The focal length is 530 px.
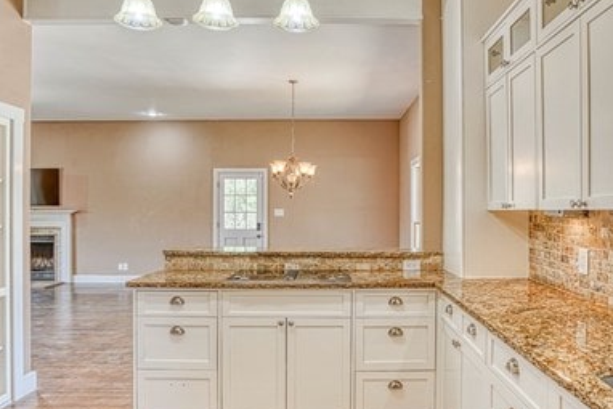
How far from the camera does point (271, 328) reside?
296 centimetres

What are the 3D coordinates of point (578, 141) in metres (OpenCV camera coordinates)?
(1.02, -0.23, 1.91)

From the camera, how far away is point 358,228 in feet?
28.9

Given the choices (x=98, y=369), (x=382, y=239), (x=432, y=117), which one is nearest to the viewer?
(x=432, y=117)

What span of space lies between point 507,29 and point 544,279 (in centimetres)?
136

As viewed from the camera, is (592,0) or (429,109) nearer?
(592,0)

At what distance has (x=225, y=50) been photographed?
5.24 metres

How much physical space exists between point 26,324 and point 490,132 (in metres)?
3.30

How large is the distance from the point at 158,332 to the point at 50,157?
7.28 m

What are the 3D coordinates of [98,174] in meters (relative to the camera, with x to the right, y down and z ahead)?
(-3.51, -0.52, 9.12)

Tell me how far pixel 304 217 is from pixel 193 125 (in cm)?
243

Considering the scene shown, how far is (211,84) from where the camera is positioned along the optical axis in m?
6.60

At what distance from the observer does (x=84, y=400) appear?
11.8 feet

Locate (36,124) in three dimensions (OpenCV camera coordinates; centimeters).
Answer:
(-457, -136, 919)

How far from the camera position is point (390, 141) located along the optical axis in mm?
8774

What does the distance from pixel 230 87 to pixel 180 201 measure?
2.90 metres

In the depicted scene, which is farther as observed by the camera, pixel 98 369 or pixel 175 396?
pixel 98 369

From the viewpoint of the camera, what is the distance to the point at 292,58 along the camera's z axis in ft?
17.9

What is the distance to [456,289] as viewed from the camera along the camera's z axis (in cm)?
272

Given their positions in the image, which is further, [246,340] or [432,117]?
[432,117]

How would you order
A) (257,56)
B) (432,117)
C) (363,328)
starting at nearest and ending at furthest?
(363,328), (432,117), (257,56)

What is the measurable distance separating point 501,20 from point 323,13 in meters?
1.37

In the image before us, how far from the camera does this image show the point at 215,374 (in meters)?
2.97
